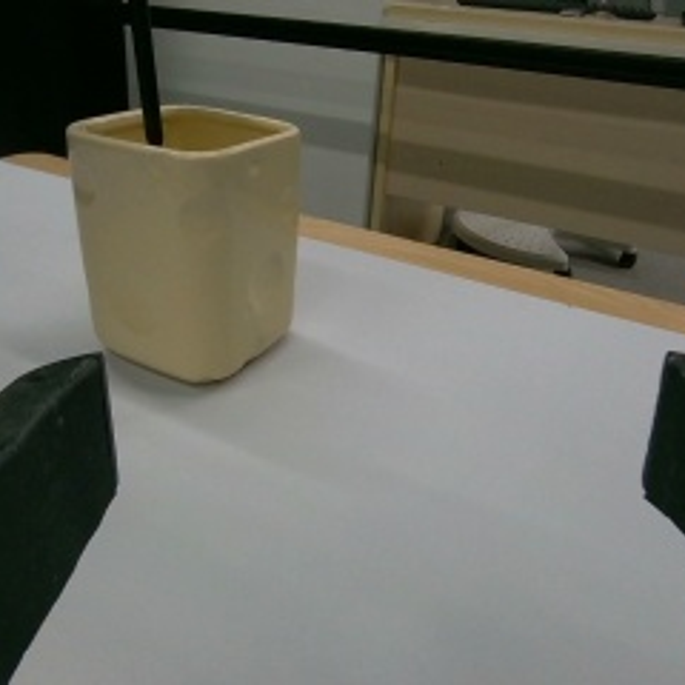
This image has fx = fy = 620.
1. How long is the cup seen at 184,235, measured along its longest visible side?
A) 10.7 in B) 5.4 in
B
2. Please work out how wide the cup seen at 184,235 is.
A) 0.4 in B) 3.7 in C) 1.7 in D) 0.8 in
B
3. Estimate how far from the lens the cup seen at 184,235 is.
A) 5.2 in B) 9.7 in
B
